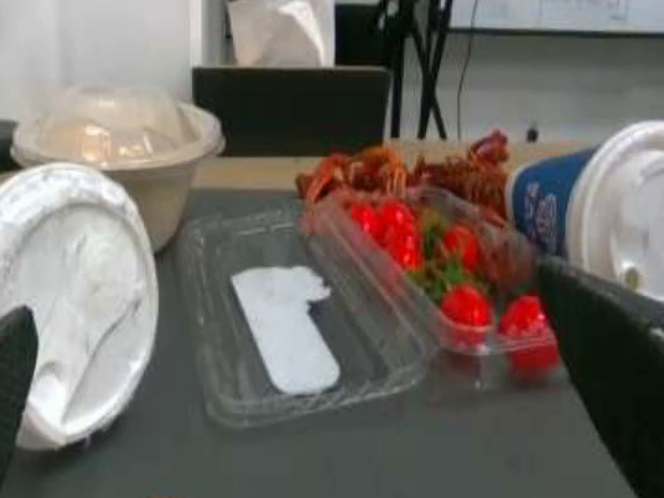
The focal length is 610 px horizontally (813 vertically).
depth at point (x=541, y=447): 0.265 m.
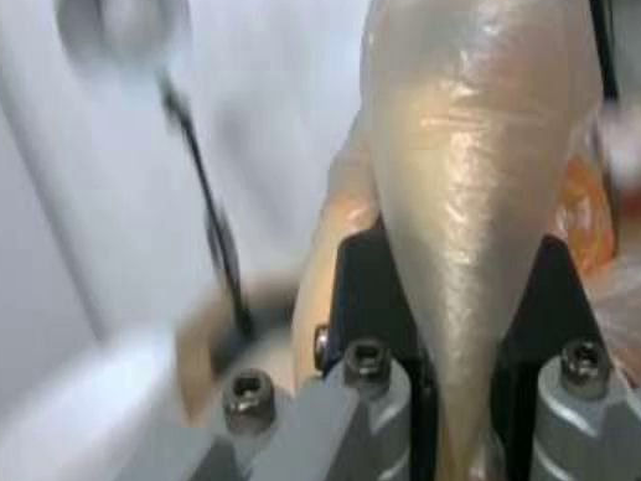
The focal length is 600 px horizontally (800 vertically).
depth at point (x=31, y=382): 1.285 m.
